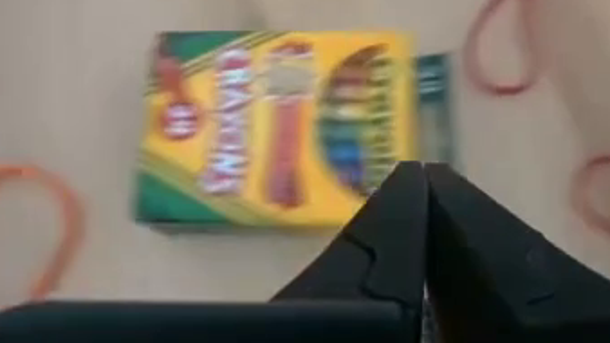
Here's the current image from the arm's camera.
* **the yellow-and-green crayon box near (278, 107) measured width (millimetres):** 96
